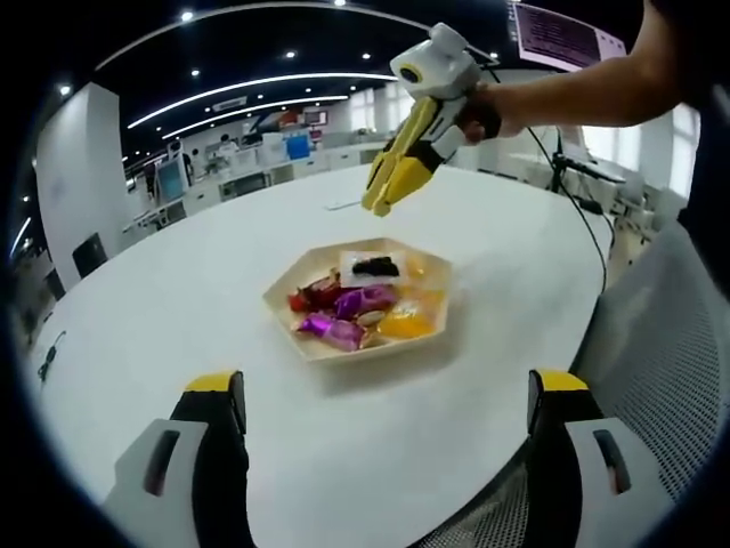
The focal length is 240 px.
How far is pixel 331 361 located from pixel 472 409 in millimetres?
123

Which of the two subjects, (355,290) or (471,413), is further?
(355,290)

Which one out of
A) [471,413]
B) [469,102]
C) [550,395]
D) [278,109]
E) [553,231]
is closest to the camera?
[550,395]

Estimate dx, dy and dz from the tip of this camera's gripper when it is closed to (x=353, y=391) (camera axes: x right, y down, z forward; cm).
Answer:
(-2.1, 5.0, 6.2)

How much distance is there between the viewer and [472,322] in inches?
9.63

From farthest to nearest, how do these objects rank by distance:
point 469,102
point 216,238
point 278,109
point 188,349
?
1. point 278,109
2. point 216,238
3. point 188,349
4. point 469,102

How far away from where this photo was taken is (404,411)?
16.8cm

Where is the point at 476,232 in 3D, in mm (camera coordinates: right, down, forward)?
(183, -76, 437)

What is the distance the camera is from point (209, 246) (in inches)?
18.85

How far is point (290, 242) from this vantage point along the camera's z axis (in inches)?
17.60

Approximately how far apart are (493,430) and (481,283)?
0.197 metres

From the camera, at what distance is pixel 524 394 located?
163mm

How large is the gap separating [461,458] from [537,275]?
28.0 cm

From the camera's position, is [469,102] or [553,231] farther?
[553,231]

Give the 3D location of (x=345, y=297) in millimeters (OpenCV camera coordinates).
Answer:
(-38, 27, 250)

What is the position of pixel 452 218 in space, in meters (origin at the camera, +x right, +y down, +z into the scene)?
(0.154, -0.115, 0.499)

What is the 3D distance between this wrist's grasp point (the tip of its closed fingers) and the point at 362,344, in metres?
0.086

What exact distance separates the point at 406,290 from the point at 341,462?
0.605ft

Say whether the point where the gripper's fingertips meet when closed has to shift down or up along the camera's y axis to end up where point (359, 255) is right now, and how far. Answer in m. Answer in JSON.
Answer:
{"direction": "up", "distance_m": 0.071}

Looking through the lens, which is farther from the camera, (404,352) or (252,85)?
(252,85)

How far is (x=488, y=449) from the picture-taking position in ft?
0.425

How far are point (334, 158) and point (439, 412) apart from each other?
8.895 feet

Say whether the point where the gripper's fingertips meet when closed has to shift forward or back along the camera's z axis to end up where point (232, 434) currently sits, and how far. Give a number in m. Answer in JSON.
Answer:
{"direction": "back", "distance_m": 0.065}

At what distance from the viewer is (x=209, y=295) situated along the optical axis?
311 millimetres

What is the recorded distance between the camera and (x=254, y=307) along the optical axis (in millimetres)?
285

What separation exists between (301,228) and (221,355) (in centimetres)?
34.1

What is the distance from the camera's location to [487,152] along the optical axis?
3959mm
